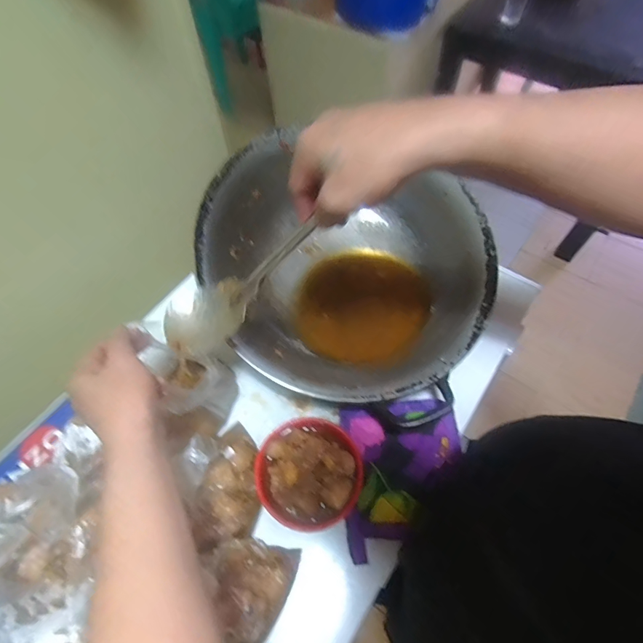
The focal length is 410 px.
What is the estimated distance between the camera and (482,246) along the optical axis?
2.012ft

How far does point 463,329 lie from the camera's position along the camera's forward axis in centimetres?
57.8

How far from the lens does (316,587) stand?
65.0cm

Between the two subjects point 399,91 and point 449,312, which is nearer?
point 449,312

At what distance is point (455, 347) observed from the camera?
1.859ft

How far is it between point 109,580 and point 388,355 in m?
0.429

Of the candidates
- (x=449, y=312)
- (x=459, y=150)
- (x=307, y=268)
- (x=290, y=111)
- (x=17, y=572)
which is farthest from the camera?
(x=290, y=111)

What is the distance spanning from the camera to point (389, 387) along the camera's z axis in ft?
1.752

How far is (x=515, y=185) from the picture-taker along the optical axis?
0.990 ft

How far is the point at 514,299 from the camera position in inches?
26.44

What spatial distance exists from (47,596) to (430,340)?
0.551 meters

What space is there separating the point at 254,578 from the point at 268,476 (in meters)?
0.109

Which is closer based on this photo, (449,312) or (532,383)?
(449,312)

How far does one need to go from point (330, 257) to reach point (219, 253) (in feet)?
0.611

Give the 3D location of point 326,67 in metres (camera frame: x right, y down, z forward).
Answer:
(0.018, -0.828, 1.338)

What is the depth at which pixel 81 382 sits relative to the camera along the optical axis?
0.375 m

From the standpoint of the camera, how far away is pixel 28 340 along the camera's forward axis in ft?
2.398

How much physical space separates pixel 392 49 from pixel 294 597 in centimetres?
140.0

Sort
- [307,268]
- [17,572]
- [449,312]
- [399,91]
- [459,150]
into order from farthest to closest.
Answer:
[399,91], [307,268], [449,312], [17,572], [459,150]

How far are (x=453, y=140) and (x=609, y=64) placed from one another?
4.183ft

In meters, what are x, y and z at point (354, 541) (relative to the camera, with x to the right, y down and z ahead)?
(0.039, 0.260, 0.486)

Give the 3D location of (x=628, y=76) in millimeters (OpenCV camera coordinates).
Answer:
(880, -701, 1177)

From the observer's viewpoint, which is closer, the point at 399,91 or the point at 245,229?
the point at 245,229
